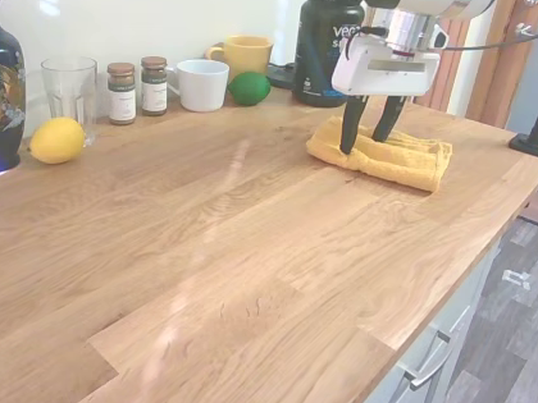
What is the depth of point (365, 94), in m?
0.735
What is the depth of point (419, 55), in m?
0.746
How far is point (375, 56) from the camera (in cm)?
70.6
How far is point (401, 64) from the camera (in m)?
0.744
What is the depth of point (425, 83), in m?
0.792
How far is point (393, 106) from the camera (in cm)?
78.5
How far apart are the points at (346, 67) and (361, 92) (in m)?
0.049
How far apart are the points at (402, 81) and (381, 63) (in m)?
0.065
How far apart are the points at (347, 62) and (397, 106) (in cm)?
15.2
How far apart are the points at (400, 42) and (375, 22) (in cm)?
4.7
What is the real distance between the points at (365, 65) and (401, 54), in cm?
6.3
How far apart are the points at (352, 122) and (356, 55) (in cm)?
11.6
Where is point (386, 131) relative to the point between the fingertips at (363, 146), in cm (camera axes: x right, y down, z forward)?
3.6, -2.5, -0.2
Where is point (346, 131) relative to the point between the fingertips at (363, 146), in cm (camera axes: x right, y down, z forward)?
-3.5, -2.4, -2.8
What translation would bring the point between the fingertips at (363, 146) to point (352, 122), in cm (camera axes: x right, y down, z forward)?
-2.9, -3.7, -4.3
